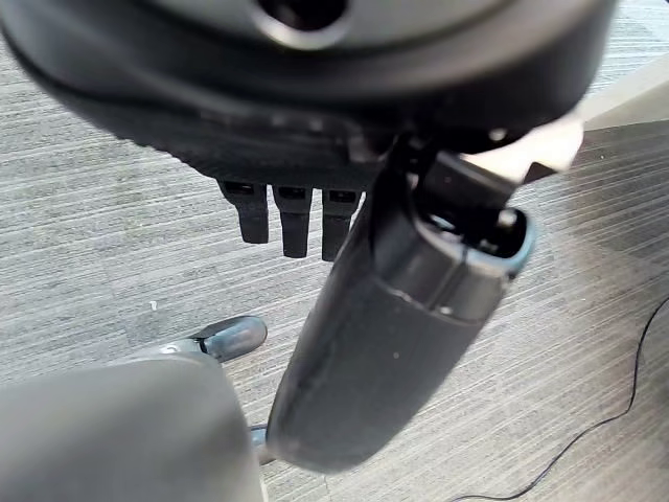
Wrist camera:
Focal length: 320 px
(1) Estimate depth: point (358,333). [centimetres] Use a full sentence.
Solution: Along the camera's viewing axis, point (358,333) is 6.4cm out.
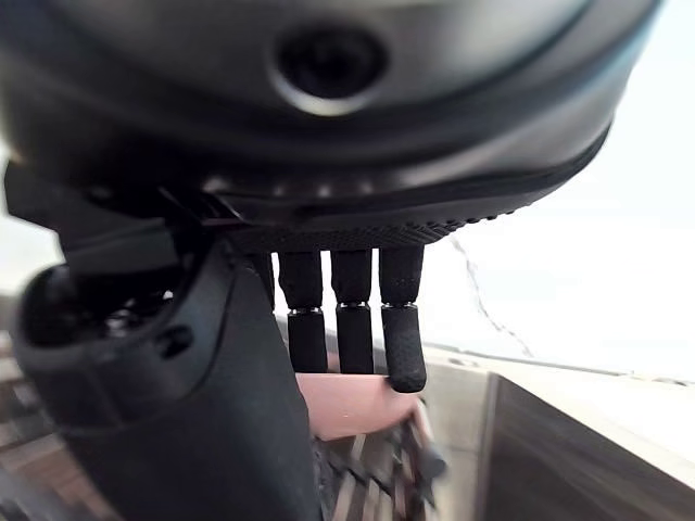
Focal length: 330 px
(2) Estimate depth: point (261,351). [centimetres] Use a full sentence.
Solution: Along the camera's viewing axis, point (261,351) is 6.9cm out.
